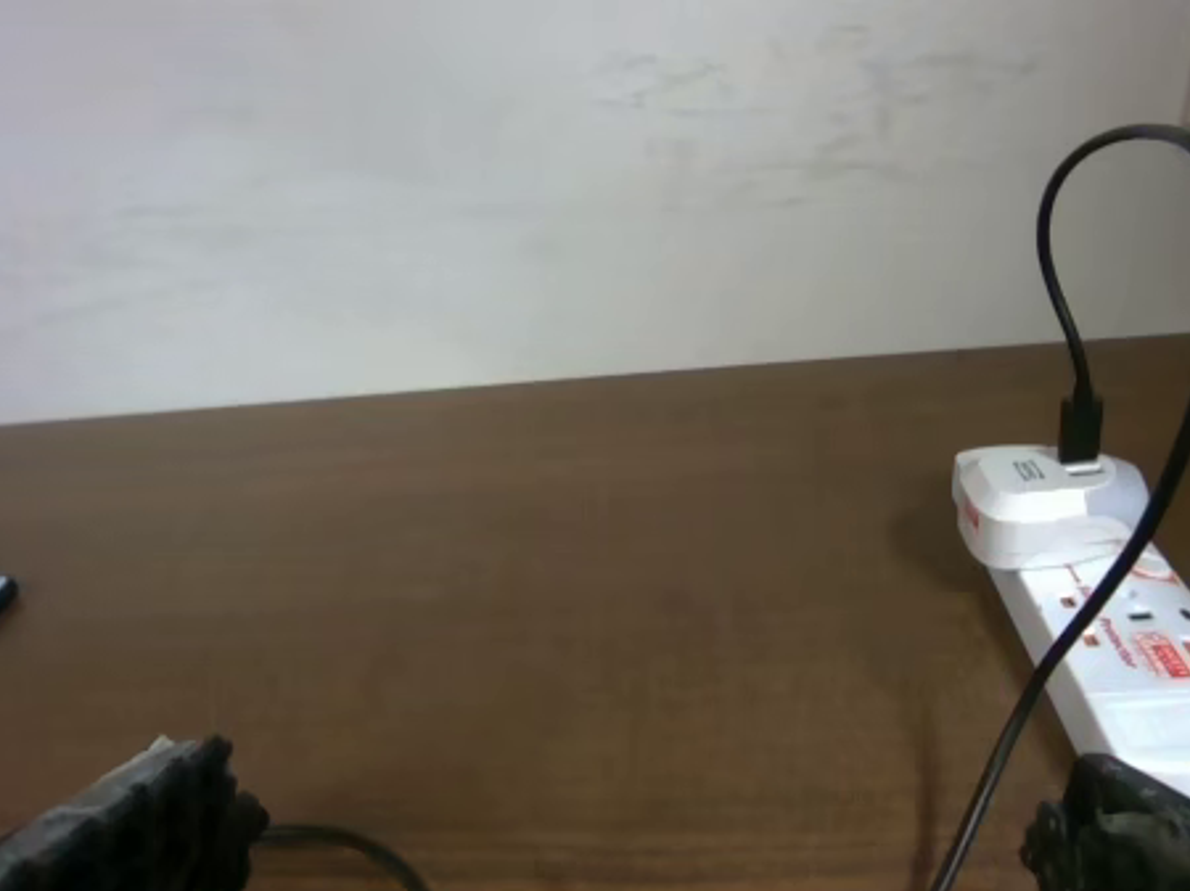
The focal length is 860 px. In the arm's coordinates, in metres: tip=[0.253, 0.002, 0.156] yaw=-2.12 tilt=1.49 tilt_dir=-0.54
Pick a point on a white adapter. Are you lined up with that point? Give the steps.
White adapter: at (1164, 699)
Spot straight below the gripper: below the picture
Error right in the picture ≈ 0.155 m
Error up in the picture ≈ 0.144 m
Picture right, in the arm's axes = (cos(yaw), sin(yaw)) = (cos(-2.12), sin(-2.12)) = (-0.522, -0.853)
Picture up, in the arm's axes = (-sin(yaw), cos(yaw)) = (0.853, -0.522)
Move = error right * picture right + error up * picture up = 0.155 * (-0.522, -0.853) + 0.144 * (0.853, -0.522) = (0.042, -0.207) m
New position = tip + move = (0.253, 0.002) + (0.042, -0.207) = (0.295, -0.205) m
Length of the move = sqrt(0.042^2 + (-0.207)^2) = 0.211 m
Lined up (within 0.02 m)? 0.211 >= 0.02, so no
